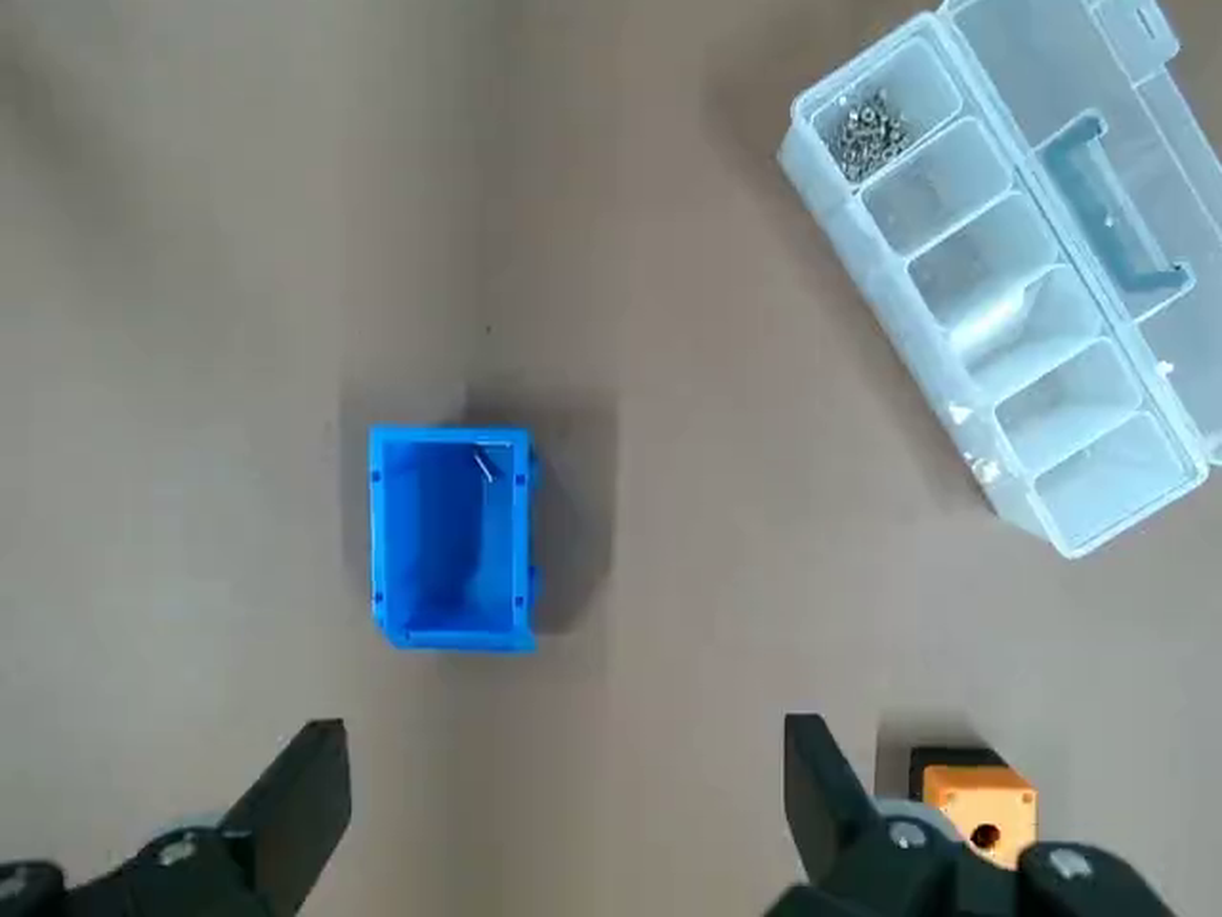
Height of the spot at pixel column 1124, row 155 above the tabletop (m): 0.03
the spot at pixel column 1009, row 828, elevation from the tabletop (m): 0.06
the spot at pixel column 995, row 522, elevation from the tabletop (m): 0.00
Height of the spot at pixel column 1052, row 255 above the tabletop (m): 0.09
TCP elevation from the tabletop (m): 0.44
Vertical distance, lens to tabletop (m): 0.59
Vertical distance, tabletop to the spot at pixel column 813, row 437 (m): 0.00
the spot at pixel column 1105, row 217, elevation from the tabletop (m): 0.05
